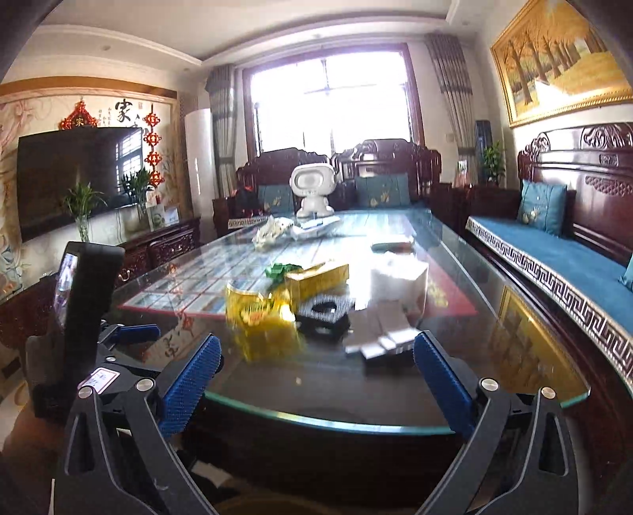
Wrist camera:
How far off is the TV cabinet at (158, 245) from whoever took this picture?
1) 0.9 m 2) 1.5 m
2) 1.5 m
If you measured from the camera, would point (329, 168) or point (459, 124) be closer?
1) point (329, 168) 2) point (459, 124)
1) point (329, 168)
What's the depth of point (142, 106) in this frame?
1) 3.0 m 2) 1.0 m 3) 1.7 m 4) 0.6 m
3) 1.7 m
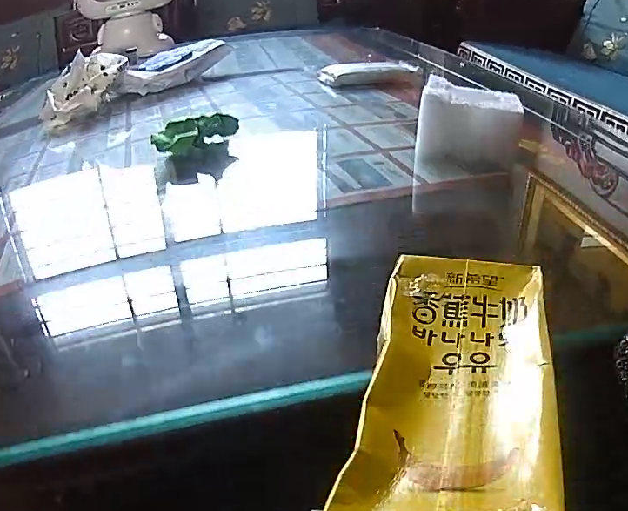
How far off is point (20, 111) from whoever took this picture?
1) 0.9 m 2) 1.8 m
1) 0.9 m
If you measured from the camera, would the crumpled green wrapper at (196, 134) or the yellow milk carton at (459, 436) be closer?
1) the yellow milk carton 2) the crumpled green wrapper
1) the yellow milk carton
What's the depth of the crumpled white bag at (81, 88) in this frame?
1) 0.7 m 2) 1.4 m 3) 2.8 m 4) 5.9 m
1) 0.7 m
